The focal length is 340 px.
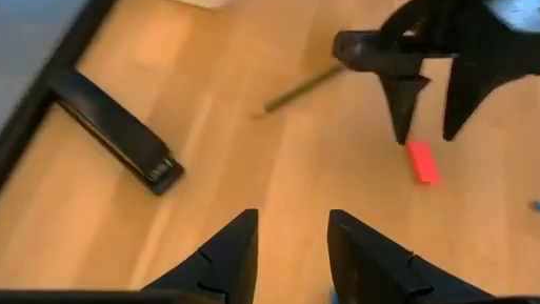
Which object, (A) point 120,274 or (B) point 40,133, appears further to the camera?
(B) point 40,133

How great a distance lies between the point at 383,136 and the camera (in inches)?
14.50

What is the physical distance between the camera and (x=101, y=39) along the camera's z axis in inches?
15.77

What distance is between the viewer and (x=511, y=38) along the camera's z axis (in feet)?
0.677

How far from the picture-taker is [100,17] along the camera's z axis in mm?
408

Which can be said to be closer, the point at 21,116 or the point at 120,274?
the point at 120,274

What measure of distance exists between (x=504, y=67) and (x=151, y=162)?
0.869 ft

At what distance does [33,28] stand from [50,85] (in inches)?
4.71

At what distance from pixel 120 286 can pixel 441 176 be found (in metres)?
0.325

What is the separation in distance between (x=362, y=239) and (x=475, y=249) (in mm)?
305

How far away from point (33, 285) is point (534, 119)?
0.538 m

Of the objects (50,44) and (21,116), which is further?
(50,44)

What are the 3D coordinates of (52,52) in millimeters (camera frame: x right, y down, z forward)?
(-235, -107, 364)

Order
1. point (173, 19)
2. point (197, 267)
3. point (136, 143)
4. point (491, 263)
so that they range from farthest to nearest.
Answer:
point (173, 19) → point (491, 263) → point (136, 143) → point (197, 267)

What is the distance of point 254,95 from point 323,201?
140 millimetres

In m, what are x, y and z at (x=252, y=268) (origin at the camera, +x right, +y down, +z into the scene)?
(-0.005, 0.030, 0.086)

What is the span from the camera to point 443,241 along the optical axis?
321mm

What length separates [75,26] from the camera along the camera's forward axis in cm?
38.3

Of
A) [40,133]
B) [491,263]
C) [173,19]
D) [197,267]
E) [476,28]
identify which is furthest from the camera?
[173,19]

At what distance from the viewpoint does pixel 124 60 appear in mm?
390

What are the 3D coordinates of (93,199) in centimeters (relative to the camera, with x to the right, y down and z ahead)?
(-16.7, 4.5, 31.5)

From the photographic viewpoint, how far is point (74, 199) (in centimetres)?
31.3

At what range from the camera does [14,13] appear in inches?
15.89
